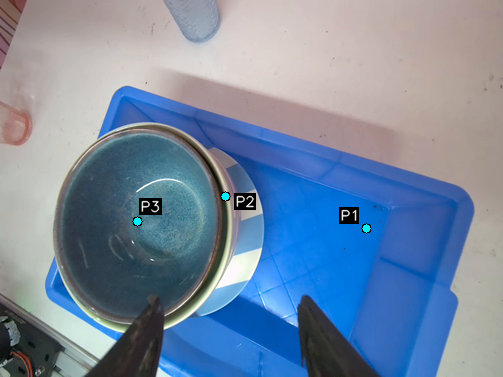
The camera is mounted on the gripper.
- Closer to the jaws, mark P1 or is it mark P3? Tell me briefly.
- The answer is mark P3.
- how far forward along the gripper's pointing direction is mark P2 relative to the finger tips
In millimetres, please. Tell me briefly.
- That'd be 78 mm.
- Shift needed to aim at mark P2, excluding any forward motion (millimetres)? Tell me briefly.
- That's 3 mm left and 11 mm up.
